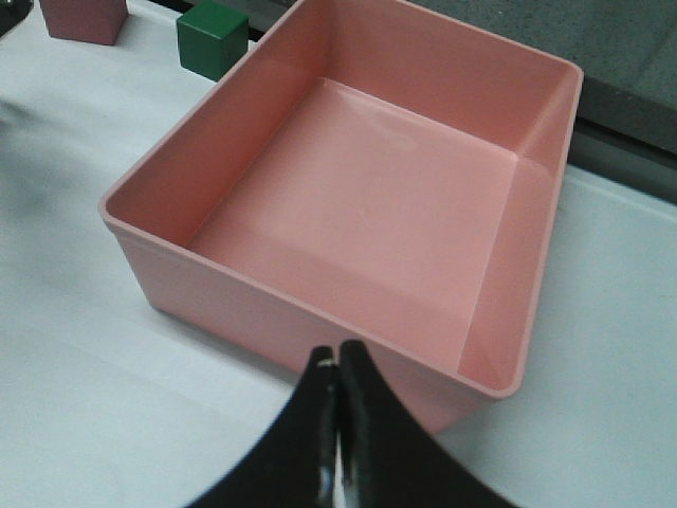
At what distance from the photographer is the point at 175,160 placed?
33.0 cm

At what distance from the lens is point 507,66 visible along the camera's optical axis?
1.495ft

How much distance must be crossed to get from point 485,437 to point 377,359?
0.123 meters

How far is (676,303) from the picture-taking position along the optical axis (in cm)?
43.9

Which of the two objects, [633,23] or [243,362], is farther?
[633,23]

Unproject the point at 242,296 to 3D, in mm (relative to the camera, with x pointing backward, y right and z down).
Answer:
(-283, -50, 30)

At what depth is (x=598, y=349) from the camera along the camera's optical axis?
1.306ft

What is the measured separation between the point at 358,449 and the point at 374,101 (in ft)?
1.586

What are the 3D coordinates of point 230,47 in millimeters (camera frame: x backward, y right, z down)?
(-491, -98, -182)

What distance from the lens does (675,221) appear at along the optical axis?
499mm

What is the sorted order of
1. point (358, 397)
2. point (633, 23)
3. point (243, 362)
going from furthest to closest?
1. point (633, 23)
2. point (243, 362)
3. point (358, 397)

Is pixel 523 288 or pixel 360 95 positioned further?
pixel 360 95

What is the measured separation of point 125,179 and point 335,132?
24.0 centimetres

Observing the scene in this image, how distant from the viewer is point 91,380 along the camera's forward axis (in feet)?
1.060

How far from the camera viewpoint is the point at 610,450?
0.352 m

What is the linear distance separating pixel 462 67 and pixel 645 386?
0.299 m

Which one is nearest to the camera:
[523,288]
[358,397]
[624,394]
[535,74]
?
[358,397]

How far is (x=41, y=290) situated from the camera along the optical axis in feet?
1.159

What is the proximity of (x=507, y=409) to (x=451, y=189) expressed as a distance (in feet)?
0.646

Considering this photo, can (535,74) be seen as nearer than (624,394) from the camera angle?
No

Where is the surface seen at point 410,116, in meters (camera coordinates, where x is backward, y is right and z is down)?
(-0.523, 0.076, -0.125)

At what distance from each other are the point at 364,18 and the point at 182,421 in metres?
0.367

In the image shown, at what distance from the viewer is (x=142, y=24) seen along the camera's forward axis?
542 mm
